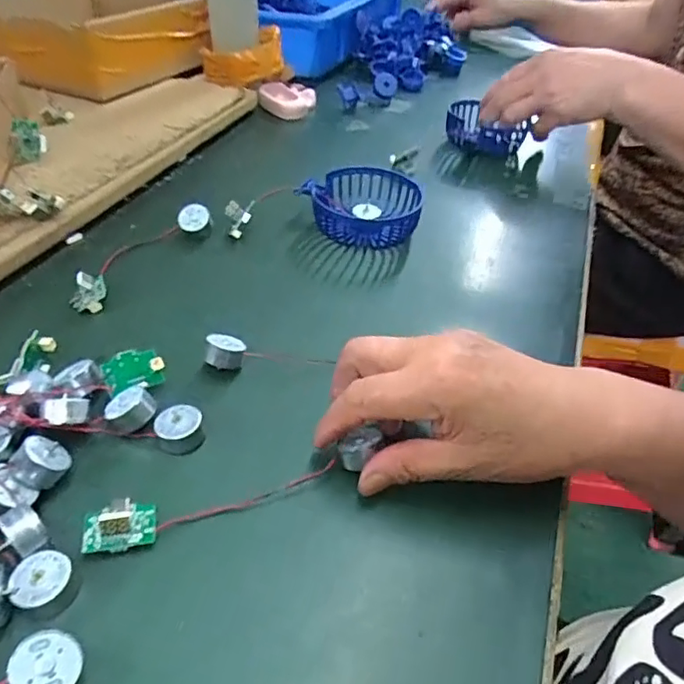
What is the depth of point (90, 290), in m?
0.371
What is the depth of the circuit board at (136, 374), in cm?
32.5
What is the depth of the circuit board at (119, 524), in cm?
26.6
